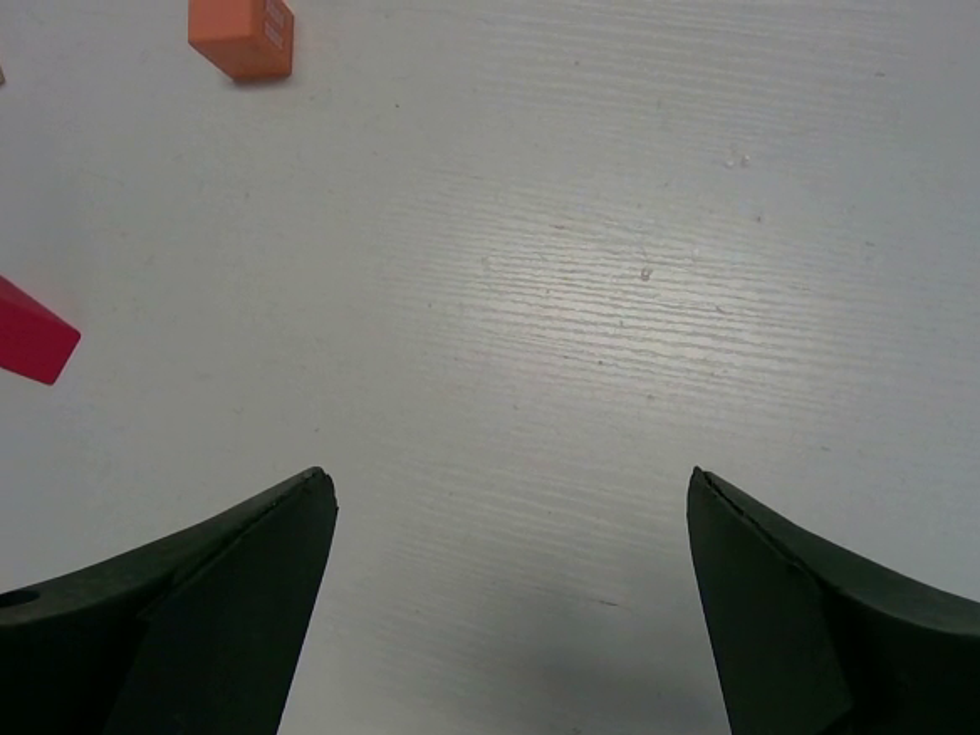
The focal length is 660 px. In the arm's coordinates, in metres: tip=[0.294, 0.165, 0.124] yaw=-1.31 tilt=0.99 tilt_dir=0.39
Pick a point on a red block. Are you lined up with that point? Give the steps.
Red block: pixel (39, 343)
Spot straight below the gripper: (577, 480)
Error right in the image ≈ -0.246 m
Error up in the image ≈ 0.060 m
Image right, in the arm's axes = (cos(yaw), sin(yaw)) = (cos(-1.31), sin(-1.31)) = (0.258, -0.966)
Image up, in the arm's axes = (-sin(yaw), cos(yaw)) = (0.966, 0.258)
Move = error right * image right + error up * image up = -0.246 * (0.258, -0.966) + 0.060 * (0.966, 0.258) = (-0.006, 0.253) m
New position = tip + move = (0.294, 0.165) + (-0.006, 0.253) = (0.288, 0.418) m
Distance to move = sqrt((-0.006)^2 + 0.253^2) = 0.253 m
Lined up (within 0.02 m)? 0.253 >= 0.02, so no
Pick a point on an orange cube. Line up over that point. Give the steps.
Orange cube: pixel (244, 34)
Spot straight below the gripper: (577, 480)
Error right in the image ≈ -0.130 m
Error up in the image ≈ 0.177 m
Image right, in the arm's axes = (cos(yaw), sin(yaw)) = (cos(-1.31), sin(-1.31)) = (0.258, -0.966)
Image up, in the arm's axes = (-sin(yaw), cos(yaw)) = (0.966, 0.258)
Move = error right * image right + error up * image up = -0.130 * (0.258, -0.966) + 0.177 * (0.966, 0.258) = (0.137, 0.171) m
New position = tip + move = (0.294, 0.165) + (0.137, 0.171) = (0.431, 0.336) m
Distance to move = sqrt(0.137^2 + 0.171^2) = 0.219 m
Lined up before moving (within 0.02 m)? 0.219 >= 0.02, so no
